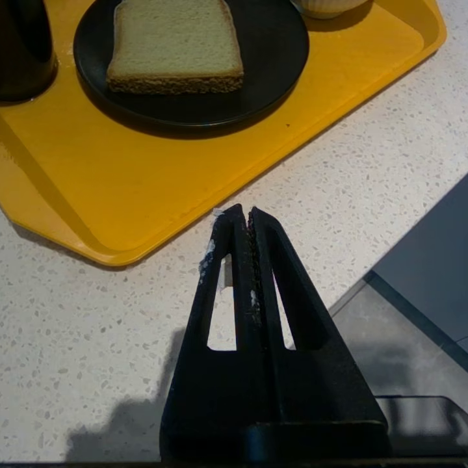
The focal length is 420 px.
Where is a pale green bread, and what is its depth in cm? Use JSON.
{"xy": [176, 57], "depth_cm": 34.4}
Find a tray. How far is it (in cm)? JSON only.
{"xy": [101, 184], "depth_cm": 31.3}
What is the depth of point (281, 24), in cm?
37.7
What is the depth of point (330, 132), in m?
0.341
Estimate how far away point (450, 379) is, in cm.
106.3
